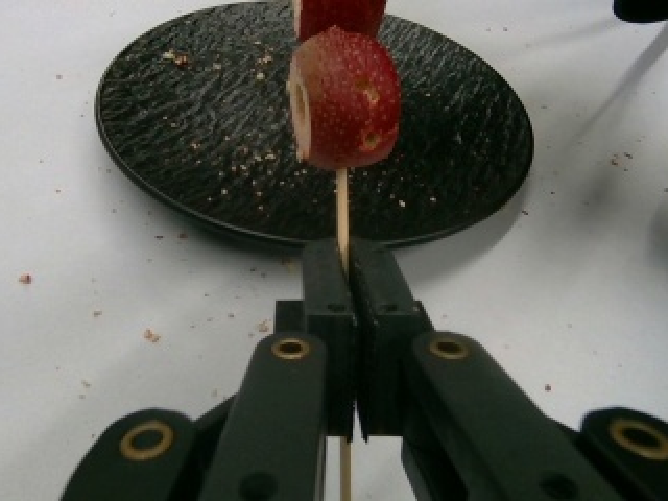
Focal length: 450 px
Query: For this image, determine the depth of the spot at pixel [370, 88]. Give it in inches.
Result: Approximately 3.1in
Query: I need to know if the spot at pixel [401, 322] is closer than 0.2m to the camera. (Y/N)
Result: Y
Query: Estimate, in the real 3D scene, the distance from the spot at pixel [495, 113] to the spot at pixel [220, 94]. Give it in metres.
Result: Approximately 0.142m
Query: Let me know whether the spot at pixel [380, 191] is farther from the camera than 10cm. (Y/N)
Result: Y
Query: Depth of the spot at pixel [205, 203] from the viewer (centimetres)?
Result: Approximately 16.5cm
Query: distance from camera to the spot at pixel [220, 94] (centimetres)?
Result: Approximately 23.3cm
